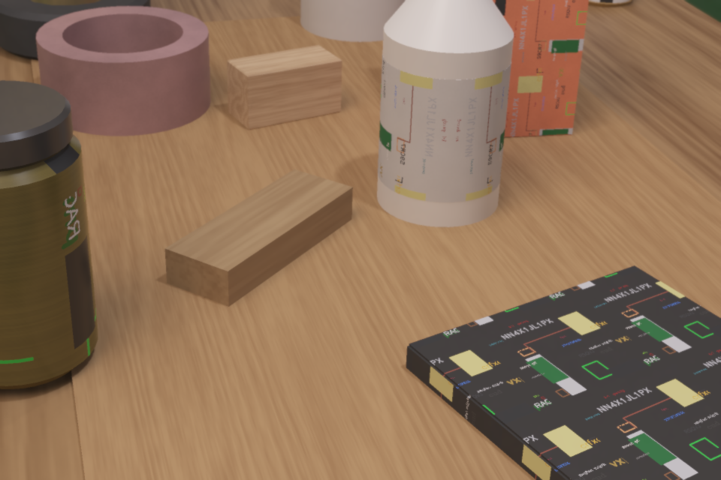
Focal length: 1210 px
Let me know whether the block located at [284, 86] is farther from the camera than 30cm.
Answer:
yes
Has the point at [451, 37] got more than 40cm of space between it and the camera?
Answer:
yes
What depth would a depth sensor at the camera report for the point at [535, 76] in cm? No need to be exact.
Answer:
74
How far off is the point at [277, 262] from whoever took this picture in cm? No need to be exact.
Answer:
60
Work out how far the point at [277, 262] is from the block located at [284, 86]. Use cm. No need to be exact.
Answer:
19
